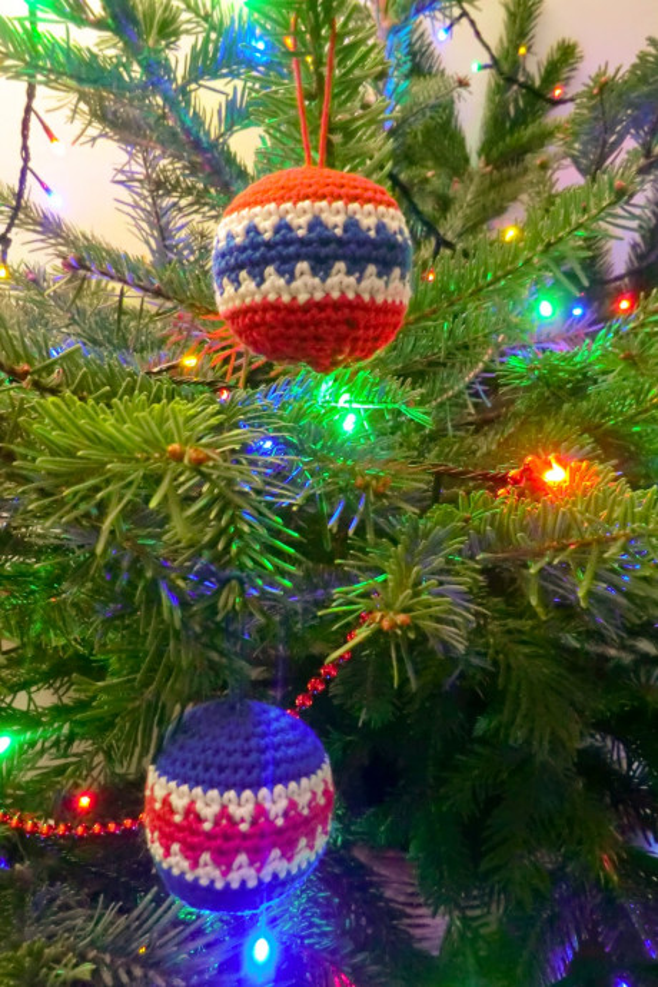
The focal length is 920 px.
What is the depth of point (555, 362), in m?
0.46
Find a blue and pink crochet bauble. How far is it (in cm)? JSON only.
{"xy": [238, 806], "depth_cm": 29.4}
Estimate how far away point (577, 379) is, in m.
0.48
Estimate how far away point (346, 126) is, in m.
0.39
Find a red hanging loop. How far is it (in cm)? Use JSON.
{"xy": [325, 100], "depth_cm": 33.8}
